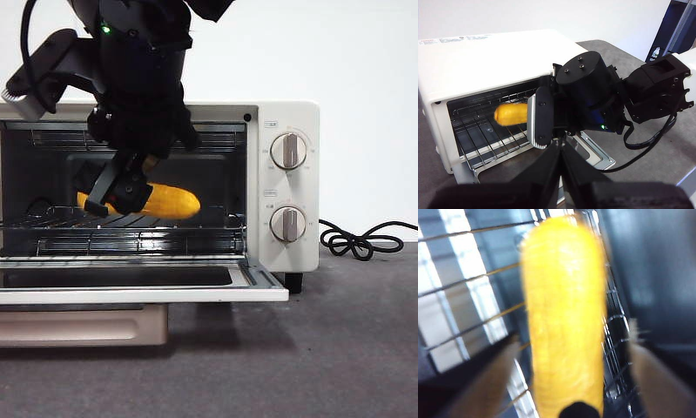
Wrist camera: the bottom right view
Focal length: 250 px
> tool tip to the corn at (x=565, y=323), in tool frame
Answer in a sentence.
From the current fingertip position, the corn at (x=565, y=323) is reached by moving 0.2 in to the left, 0.3 in up and 0.0 in back.
